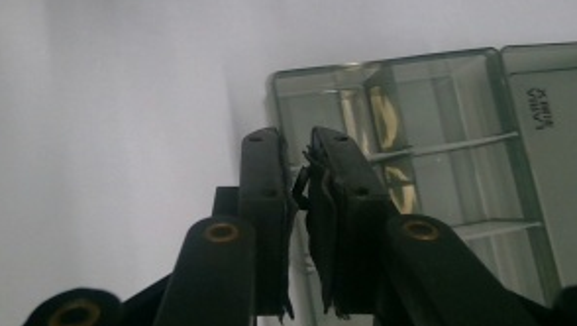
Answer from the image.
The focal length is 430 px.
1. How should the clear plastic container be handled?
Grip it gently by its sides and keep it level so that nothing spills out of the compartments.
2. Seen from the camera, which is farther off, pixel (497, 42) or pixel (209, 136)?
Pixel (497, 42)
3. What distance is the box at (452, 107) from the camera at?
Around 10.9 inches
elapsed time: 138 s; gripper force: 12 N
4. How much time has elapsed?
The elapsed time is 138 s.
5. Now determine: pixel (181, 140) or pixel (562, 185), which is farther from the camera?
Pixel (562, 185)
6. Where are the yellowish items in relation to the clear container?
Inside its compartments
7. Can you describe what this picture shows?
A black two-fingered gripper is over a clear plastic container with compartments, some holding yellowish items, on a pale surface.
